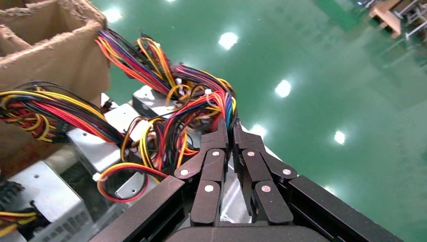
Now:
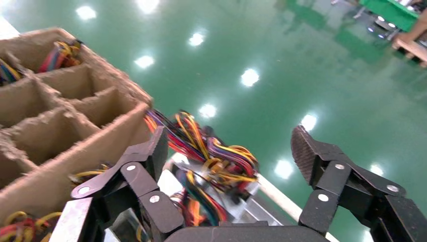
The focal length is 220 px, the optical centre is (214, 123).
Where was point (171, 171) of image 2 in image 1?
[133, 106]
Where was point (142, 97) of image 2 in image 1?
[93, 14]
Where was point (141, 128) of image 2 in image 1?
[94, 53]
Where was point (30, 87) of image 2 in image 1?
out of view
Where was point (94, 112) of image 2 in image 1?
[30, 33]
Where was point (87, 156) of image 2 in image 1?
[12, 77]
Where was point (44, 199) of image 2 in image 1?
out of view
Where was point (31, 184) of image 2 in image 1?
out of view
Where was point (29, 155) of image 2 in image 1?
out of view
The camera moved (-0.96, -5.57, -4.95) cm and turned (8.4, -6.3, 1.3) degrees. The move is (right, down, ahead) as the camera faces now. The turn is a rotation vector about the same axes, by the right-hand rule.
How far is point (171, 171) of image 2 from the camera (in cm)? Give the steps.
In image 1: (133, 106)
Lens distortion: small
With the camera's turn undone = (133, 106) rotated by (-8.4, 6.3, -1.3) degrees = (160, 140)
Disparity in y = 140 - 171 = -31 px
Pixels from centre = 140 - 123 = 17 px
Depth = (focal length * move down - pixels from centre * move ahead) / disparity = (220 * (-5.57) - 17 * (-4.95)) / (-31) = (-1225.4 - (-84.15)) / (-31) = -1141.25 / (-31) = 36.8 cm
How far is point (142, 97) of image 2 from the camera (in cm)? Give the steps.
In image 1: (93, 14)
Lens distortion: small
With the camera's turn undone = (93, 14) rotated by (-8.4, 6.3, -1.3) degrees = (127, 58)
Disparity in y = 58 - 97 = -39 px
Pixels from centre = 58 - 123 = -65 px
Depth = (focal length * move down - pixels from centre * move ahead) / disparity = (220 * (-5.57) - (-65) * (-4.95)) / (-39) = (-1225.4 - 321.75) / (-39) = -1547.15 / (-39) = 39.7 cm
